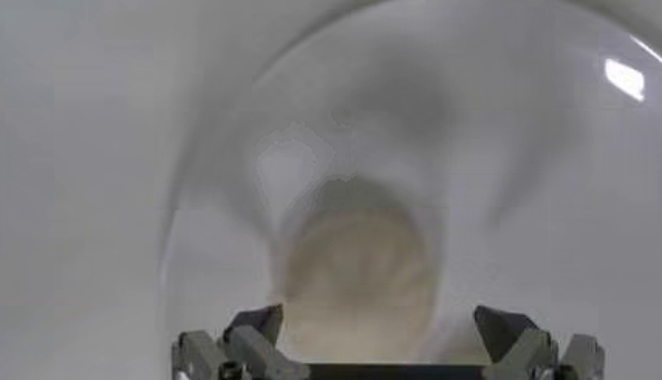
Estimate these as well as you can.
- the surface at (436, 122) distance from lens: 25.7 cm.
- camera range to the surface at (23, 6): 25.1 cm.
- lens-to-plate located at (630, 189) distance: 26.4 cm.
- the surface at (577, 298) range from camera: 26.9 cm.
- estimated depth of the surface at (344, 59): 24.6 cm.
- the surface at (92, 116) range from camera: 25.5 cm.
